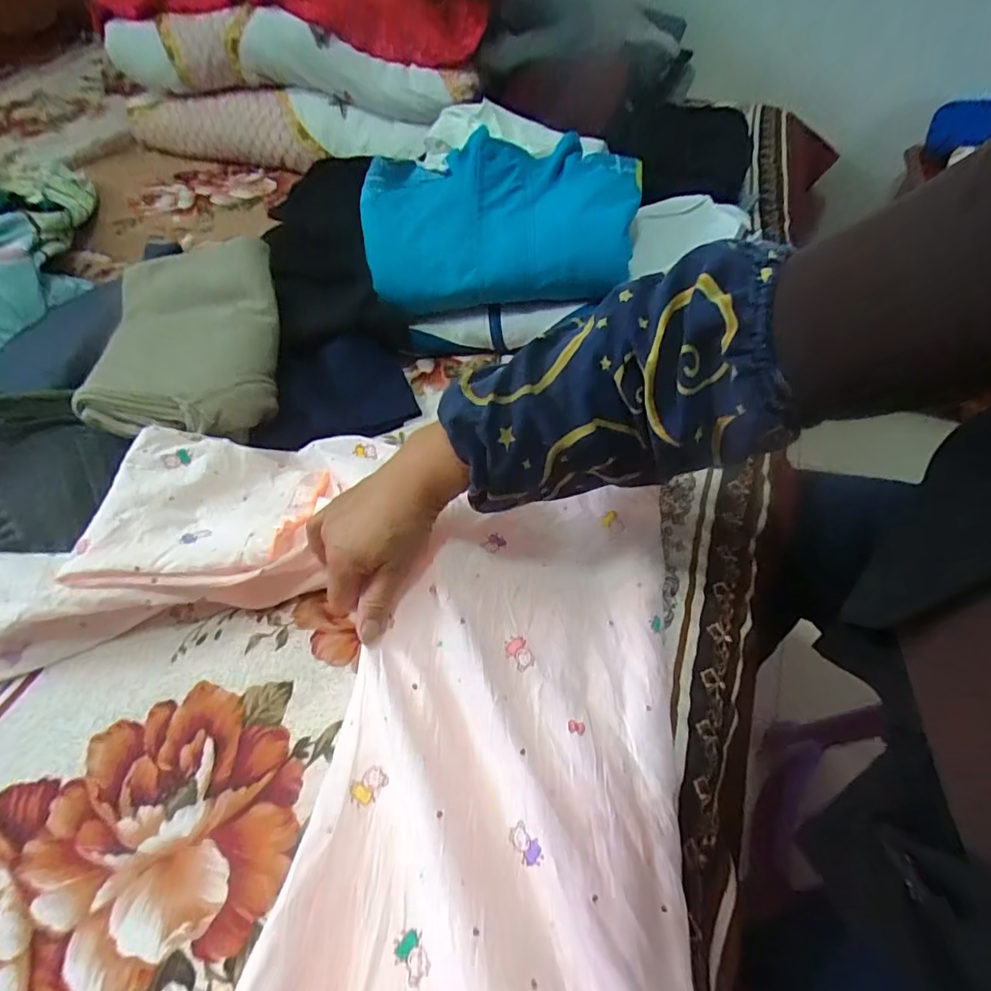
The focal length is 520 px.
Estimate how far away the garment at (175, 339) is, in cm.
54.4
